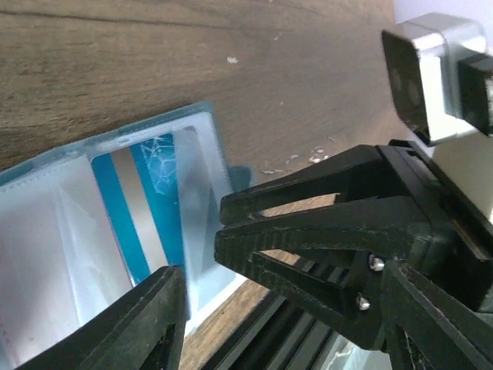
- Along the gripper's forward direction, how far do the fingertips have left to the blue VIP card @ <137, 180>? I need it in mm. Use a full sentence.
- To be level with the blue VIP card @ <137, 180>, the gripper must still advance 56 millimetres.
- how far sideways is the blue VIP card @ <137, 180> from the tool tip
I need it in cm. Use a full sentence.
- The lateral shift required before the jaws line up with the blue VIP card @ <137, 180> is 6.0 centimetres to the left.
